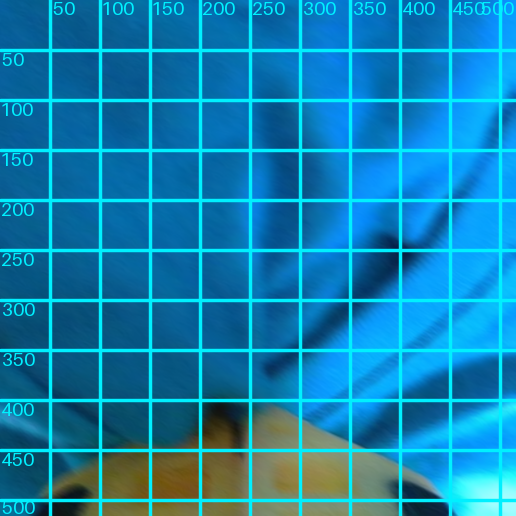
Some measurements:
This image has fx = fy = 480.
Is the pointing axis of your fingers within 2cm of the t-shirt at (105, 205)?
No

